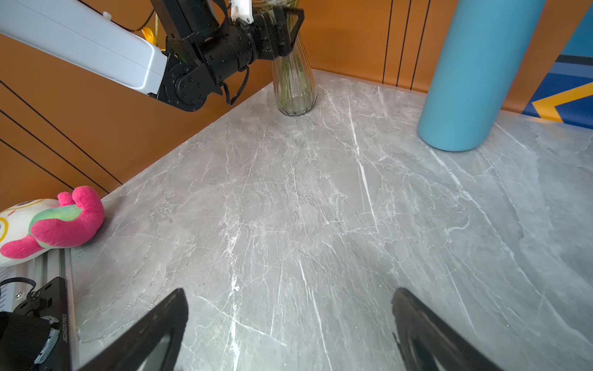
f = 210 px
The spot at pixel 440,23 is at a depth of 39.5 centimetres.
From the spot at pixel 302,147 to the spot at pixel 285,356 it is 32.0 centimetres.
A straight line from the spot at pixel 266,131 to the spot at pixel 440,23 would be 39.7 centimetres long.
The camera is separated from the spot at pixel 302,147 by 43.2 centimetres.
